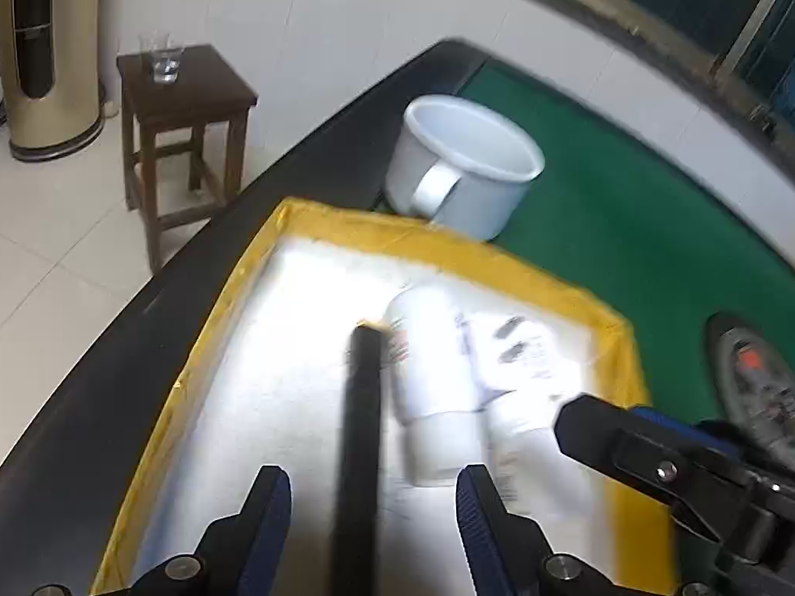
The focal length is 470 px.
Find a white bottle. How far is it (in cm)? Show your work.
Position in the image: (431, 365)
Endpoints: (393, 391), (473, 377)
Size in the image = sqrt((473 - 393)**2 + (391 - 377)**2) = 81 px
Actual size ~ 3.0 cm
Depth = focal length * actual size / size in the image = 470 * 3.0 / 81 = 17.4 cm
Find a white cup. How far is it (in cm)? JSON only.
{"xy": [461, 168], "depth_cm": 21.6}
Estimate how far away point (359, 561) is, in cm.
14.6
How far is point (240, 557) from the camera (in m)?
0.079
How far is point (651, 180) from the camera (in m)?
0.477
